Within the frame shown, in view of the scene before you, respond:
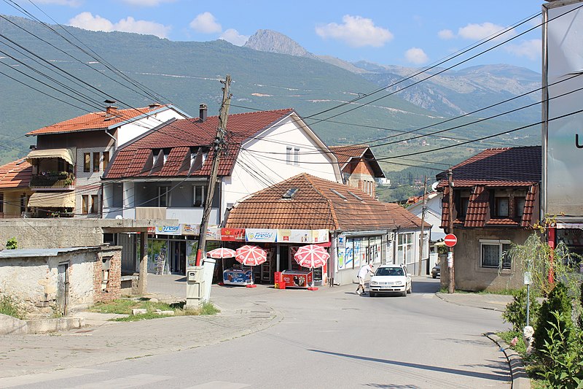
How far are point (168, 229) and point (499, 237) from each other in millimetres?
21073

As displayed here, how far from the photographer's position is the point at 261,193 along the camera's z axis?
137 feet

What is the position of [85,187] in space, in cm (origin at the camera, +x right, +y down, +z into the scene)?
(-1532, -49, 4866)

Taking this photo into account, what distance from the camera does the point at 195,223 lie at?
41.7 metres

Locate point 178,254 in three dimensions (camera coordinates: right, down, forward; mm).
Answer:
(-7497, 3979, 43531)

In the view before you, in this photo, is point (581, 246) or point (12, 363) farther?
point (581, 246)

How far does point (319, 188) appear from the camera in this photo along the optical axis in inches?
1622

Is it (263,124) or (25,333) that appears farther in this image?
(263,124)

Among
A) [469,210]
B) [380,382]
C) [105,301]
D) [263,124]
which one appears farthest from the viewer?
[263,124]

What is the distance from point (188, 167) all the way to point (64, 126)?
47.5 ft

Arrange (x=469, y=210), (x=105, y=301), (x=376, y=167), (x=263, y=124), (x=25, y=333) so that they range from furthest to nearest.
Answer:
(x=376, y=167) > (x=263, y=124) > (x=469, y=210) > (x=105, y=301) > (x=25, y=333)

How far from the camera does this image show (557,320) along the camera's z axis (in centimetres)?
1116

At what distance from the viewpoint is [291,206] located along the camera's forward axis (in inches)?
1543

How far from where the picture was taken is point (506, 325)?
21.0 m

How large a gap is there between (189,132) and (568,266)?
3606 cm

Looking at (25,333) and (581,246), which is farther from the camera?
(581,246)

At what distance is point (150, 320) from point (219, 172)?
65.0ft

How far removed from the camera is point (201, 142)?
43.7 metres

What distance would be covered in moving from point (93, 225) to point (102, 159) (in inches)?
935

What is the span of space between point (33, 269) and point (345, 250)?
22917 mm

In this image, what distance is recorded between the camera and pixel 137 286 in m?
28.9

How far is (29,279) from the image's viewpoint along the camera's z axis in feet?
61.8

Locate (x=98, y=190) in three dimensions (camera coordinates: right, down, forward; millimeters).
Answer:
(-14097, -320, 47812)
